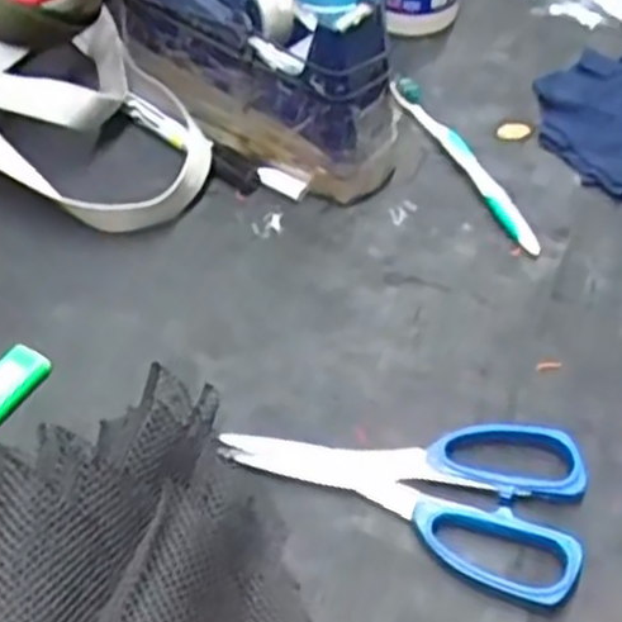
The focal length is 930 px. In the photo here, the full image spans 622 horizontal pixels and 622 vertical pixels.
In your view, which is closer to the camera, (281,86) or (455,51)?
(281,86)

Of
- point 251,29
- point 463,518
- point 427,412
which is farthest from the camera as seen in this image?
point 251,29

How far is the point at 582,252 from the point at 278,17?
0.774ft

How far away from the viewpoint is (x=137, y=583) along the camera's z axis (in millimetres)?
404

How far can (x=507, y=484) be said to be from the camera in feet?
1.47

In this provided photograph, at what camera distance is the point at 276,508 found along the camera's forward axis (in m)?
0.45

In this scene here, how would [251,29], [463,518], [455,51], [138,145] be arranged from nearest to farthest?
[463,518] < [251,29] < [138,145] < [455,51]

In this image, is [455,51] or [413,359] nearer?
[413,359]

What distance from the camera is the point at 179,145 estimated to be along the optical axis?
60.7cm

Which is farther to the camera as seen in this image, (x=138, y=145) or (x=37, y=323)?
(x=138, y=145)

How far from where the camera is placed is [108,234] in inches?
22.45

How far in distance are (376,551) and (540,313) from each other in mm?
170

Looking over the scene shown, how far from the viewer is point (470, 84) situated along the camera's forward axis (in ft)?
2.20

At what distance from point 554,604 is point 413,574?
6.2cm

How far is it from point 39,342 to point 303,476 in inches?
6.53

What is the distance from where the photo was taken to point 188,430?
44.6 centimetres

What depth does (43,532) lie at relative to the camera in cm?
39.6

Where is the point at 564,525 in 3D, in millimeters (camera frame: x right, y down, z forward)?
(118, 100, 439)

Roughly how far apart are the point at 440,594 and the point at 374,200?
252mm

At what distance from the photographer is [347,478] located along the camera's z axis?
455 mm

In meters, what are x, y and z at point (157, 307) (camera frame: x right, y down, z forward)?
(-0.087, -0.003, 0.536)

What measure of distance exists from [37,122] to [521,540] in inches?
15.05

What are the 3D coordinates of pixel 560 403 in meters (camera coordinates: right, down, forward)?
(0.131, 0.049, 0.490)
